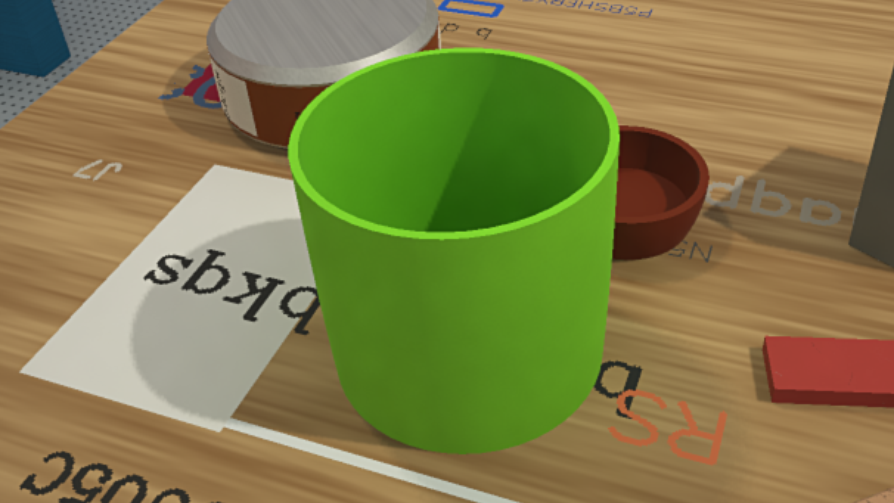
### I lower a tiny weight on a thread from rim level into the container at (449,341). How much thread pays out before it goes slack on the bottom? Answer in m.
0.068 meters

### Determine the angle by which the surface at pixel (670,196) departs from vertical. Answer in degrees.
90 deg

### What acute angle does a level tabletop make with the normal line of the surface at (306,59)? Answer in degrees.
90 deg

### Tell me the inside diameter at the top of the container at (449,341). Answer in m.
0.073 meters

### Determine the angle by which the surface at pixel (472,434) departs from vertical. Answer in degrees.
2 deg

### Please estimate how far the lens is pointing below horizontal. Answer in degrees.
41 deg

